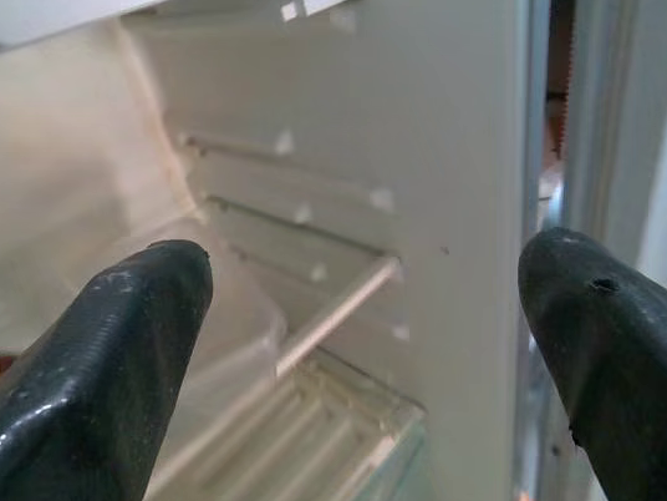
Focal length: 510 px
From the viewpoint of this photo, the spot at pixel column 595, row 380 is seven centimetres away.
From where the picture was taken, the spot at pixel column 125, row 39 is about forty-three centimetres away.
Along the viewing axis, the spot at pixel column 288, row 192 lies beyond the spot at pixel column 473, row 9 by eighteen centimetres.
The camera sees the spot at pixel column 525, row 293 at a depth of ten centimetres.
